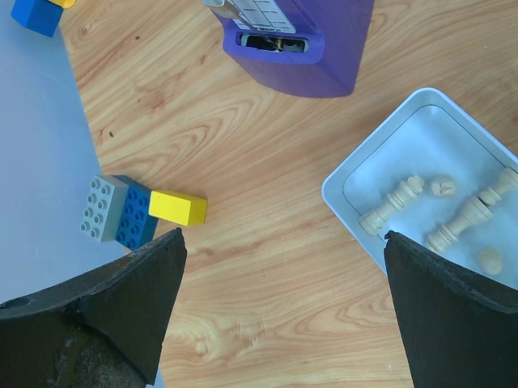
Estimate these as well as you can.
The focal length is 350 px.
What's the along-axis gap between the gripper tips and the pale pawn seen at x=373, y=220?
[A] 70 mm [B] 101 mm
A
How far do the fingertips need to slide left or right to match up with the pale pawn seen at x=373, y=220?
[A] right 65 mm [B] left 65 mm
A
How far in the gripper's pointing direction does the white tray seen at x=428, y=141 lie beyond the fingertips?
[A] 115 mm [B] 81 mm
A
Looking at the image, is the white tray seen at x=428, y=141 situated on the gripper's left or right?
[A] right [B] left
A
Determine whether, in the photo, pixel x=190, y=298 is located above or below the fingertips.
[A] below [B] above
A
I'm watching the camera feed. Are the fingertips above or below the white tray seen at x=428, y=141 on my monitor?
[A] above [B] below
B
